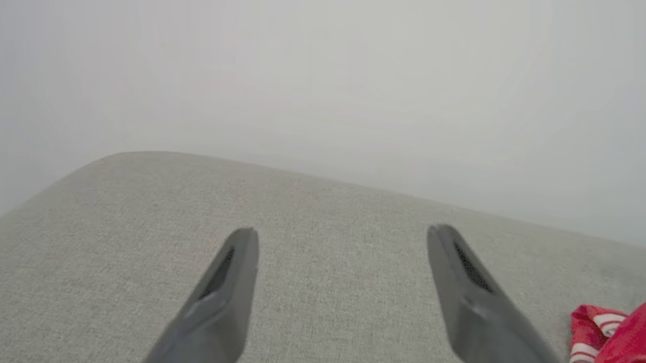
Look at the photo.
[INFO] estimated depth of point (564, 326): 31.6 cm
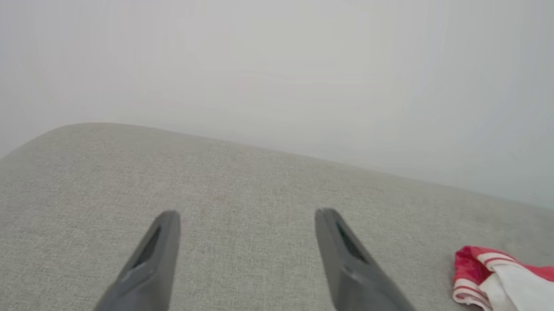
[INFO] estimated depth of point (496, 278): 27.0 cm
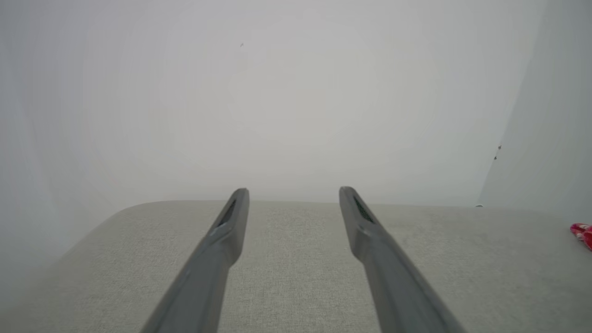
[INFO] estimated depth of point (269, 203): 50.0 cm
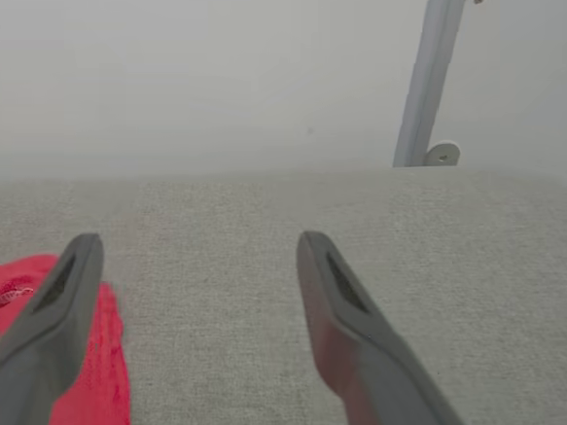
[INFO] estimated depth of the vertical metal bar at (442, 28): 56.1 cm
